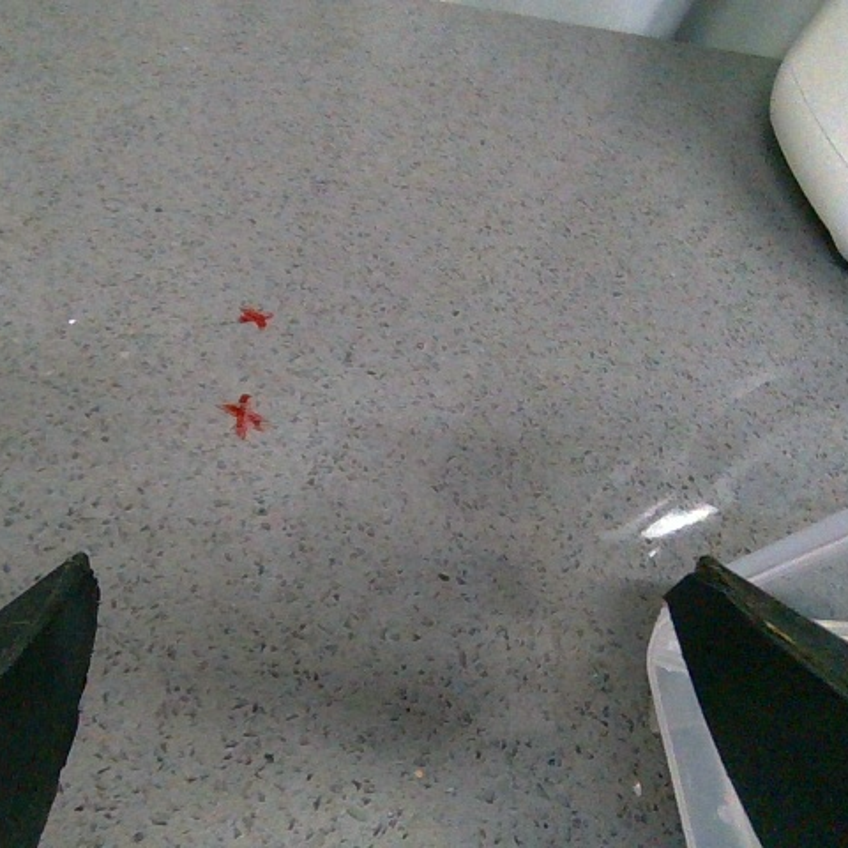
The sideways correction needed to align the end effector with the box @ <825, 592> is seventeen centimetres right.
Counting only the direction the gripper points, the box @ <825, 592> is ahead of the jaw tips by ten centimetres.
